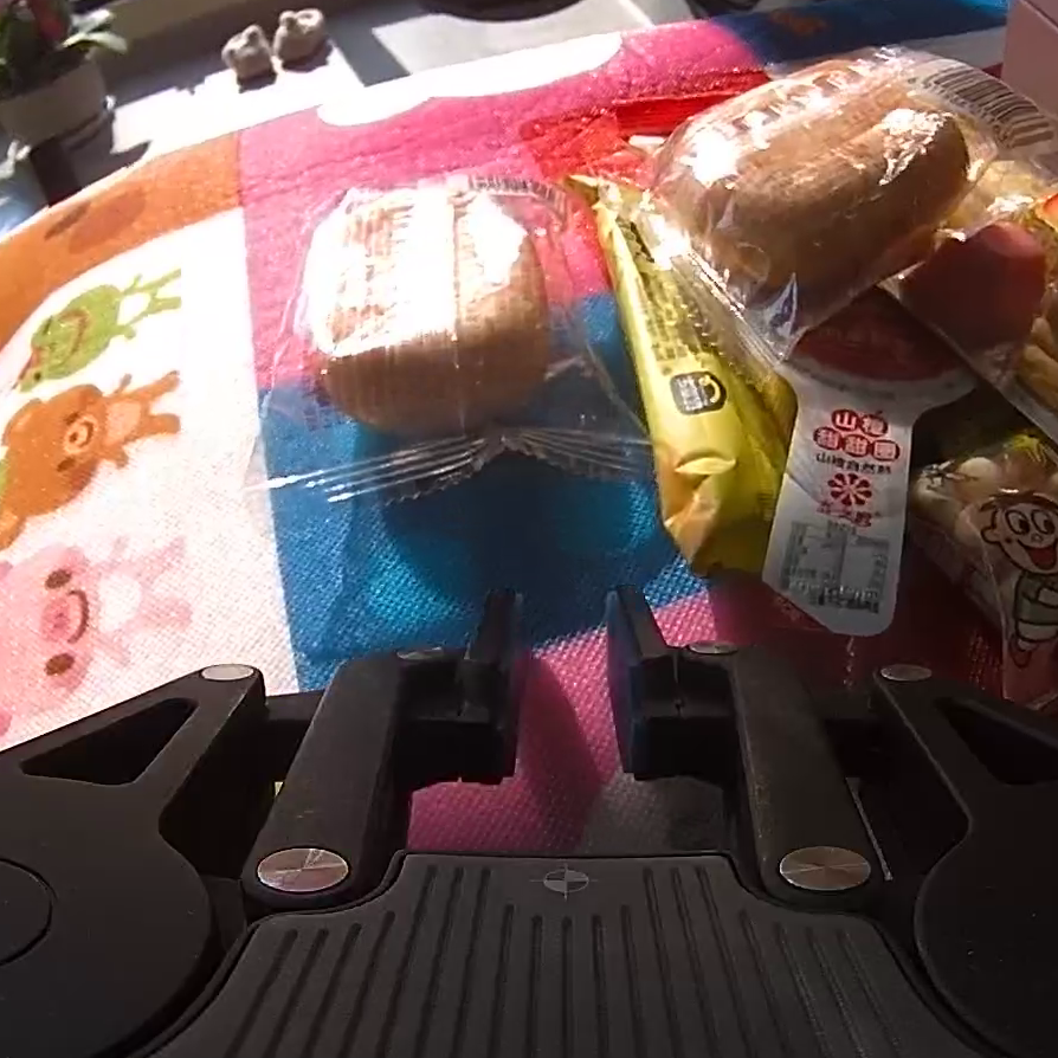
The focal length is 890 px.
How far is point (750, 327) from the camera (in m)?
0.184
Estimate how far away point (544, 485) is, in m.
0.197
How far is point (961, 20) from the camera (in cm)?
34.1
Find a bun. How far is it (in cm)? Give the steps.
Location: (425, 288)
Endpoints: (308, 320), (546, 300)
Span in the image = sqrt((546 - 308)^2 + (320 - 300)^2) = 239 px
True span: about 5.5 cm
Distance from the camera = focal length * true span / span in the image = 890 * 5.5 / 239 = 20.5 cm
